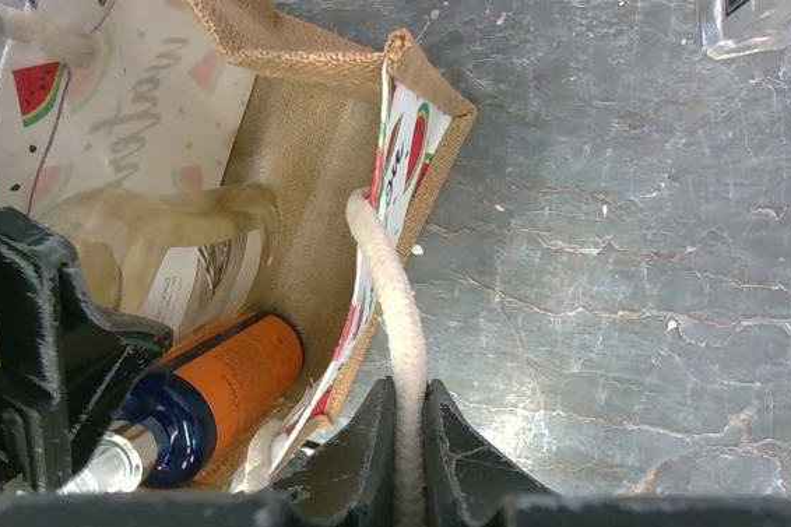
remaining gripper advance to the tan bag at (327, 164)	0.203 m
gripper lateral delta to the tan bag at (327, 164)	left by 0.050 m
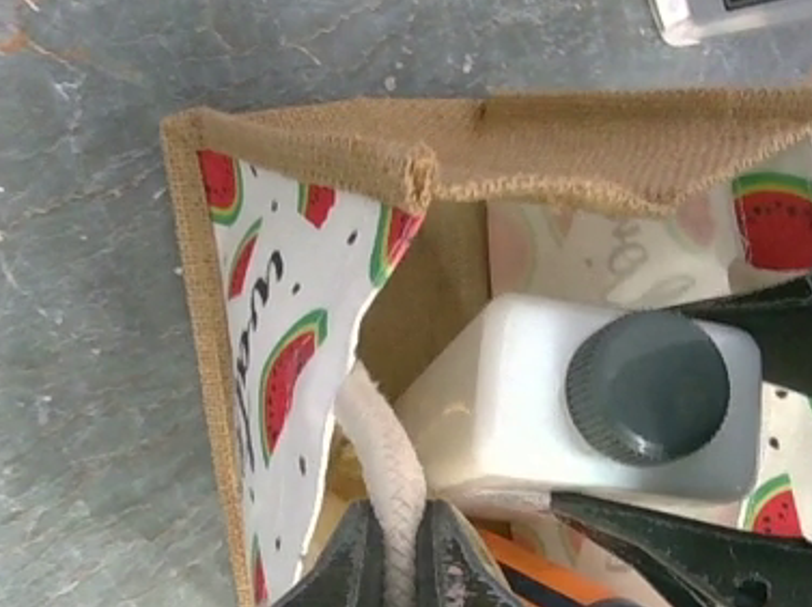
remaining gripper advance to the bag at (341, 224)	0.063 m
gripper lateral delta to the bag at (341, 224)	left by 0.012 m
